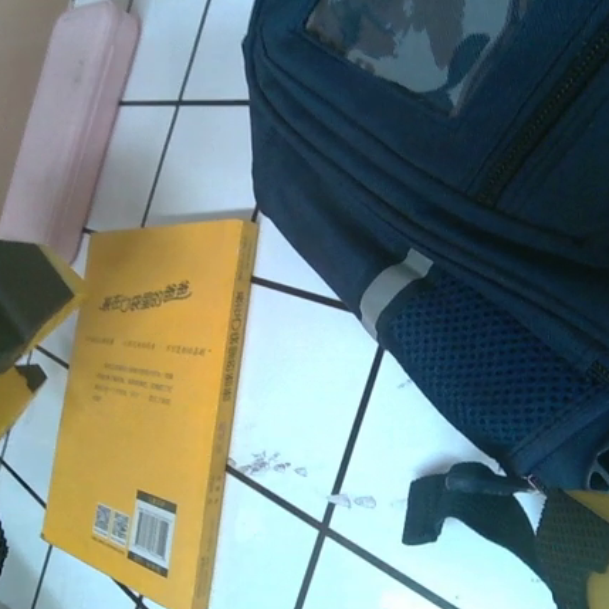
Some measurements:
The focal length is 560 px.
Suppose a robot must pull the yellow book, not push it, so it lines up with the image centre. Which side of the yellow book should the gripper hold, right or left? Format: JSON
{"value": "right"}

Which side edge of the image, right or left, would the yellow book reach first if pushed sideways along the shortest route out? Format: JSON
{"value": "left"}

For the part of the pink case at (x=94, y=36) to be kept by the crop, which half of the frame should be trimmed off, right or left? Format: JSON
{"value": "right"}

